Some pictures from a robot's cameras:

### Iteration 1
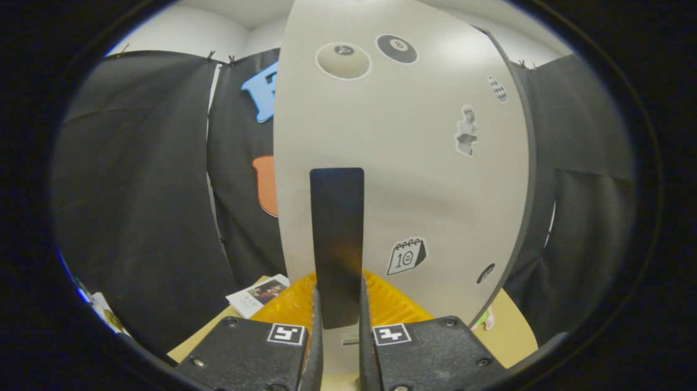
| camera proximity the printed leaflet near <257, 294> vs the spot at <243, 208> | The printed leaflet near <257, 294> |

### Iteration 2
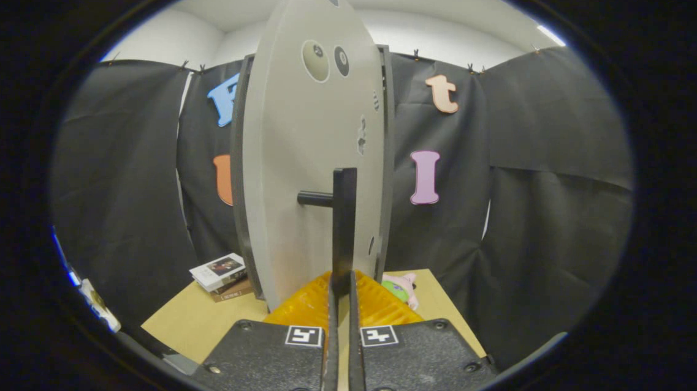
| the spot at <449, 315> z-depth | 10.1 inches |
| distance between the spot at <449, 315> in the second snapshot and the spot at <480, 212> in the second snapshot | 13.3 inches |
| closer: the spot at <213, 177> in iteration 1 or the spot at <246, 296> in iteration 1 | The spot at <246, 296> in iteration 1 |
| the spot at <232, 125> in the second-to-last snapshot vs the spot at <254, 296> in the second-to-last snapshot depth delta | 15.3 inches |
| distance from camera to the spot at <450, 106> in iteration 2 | 16.2 inches |
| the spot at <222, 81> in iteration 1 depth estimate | 23.9 inches |
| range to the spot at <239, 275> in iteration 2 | 12.4 inches |
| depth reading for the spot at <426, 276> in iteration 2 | 15.9 inches |
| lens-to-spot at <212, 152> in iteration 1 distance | 26.3 inches |
